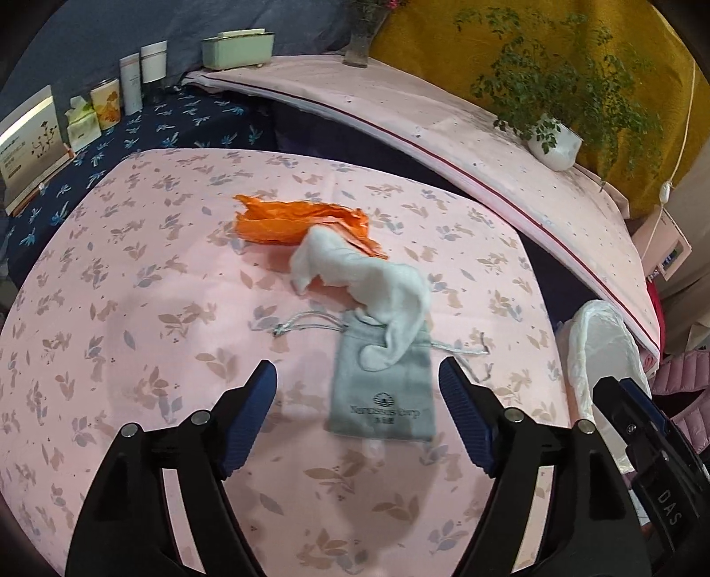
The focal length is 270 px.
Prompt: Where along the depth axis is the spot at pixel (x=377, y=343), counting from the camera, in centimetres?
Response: 20.6

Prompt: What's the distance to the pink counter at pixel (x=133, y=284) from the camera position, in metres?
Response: 0.191

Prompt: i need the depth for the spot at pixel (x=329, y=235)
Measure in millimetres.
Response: 176

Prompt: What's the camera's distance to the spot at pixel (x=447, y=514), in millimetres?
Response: 139

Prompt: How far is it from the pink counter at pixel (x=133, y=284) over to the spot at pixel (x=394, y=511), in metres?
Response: 0.283

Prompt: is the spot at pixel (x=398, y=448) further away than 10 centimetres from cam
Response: yes

